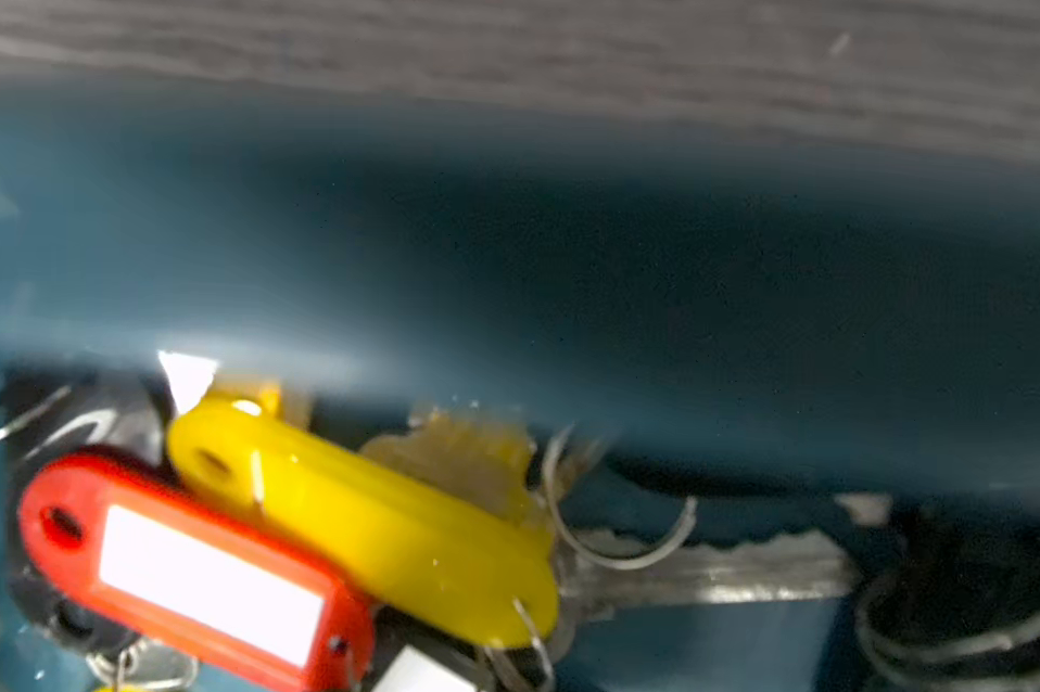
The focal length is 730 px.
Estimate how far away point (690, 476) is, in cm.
8.4
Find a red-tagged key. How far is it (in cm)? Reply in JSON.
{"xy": [138, 553], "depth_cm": 8.5}
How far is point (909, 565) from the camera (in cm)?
8.2
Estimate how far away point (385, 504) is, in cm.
8.4
